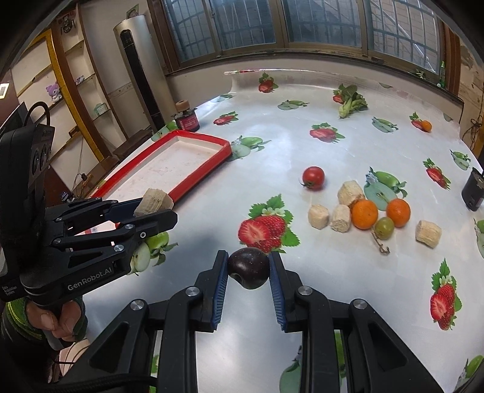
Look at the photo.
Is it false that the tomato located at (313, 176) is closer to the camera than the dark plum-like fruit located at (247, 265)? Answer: yes
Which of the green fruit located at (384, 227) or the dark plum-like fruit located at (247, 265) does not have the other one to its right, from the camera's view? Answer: the green fruit
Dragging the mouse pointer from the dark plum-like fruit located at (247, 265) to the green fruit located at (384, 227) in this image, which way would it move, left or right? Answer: right
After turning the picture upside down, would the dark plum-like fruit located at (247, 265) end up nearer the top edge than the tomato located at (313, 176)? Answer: yes
